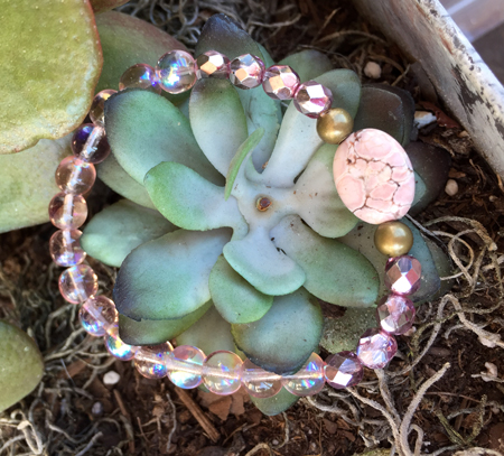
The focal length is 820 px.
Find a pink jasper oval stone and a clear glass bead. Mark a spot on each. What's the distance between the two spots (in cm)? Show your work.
Pink jasper oval stone: at (374, 176), depth ≈ 14.6 cm
Clear glass bead: at (176, 72), depth ≈ 15.8 cm
Gap in the image plane ≈ 4.2 cm
Depth gap = 15.8 − 14.6 = 1.2 cm
Total distance = √(gap in the image plane² + depth gap²) = √(4.2² + 1.2²) = 4.4 cm
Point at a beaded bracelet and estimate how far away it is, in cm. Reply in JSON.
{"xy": [190, 356], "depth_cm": 16.3}
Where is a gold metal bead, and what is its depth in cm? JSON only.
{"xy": [393, 239], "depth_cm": 14.8}
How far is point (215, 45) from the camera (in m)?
0.159
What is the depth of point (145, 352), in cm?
16.7
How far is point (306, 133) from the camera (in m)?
0.155
